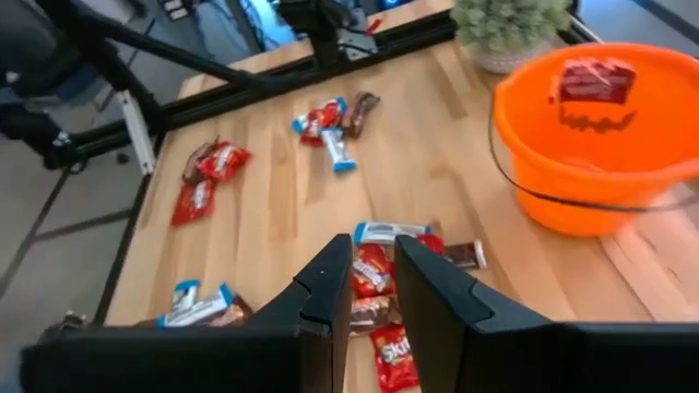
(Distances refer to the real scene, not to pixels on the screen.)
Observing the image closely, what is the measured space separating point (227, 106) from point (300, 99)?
0.503ft

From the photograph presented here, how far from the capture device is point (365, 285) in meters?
0.371

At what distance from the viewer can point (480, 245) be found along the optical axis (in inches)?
14.85

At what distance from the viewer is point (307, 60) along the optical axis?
69.5 centimetres

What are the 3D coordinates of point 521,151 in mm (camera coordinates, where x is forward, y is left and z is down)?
(284, -139, -35)

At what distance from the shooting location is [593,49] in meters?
0.332

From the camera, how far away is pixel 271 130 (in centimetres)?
61.9

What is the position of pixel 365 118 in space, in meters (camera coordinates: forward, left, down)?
(0.570, -0.027, -0.122)

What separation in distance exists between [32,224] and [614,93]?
280.7 centimetres

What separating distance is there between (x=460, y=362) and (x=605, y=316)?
1.108ft

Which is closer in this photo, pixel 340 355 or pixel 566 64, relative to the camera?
pixel 340 355

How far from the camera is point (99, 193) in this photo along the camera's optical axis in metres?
2.112

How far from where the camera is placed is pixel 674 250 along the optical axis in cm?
33.0

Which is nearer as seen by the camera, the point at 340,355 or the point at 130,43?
the point at 340,355

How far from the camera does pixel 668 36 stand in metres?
1.678

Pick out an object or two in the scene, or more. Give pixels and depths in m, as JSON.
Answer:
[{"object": "red packet", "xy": [595, 79], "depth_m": 0.348}]

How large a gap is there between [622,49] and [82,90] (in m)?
2.726

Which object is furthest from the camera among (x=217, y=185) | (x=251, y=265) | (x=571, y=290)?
(x=217, y=185)
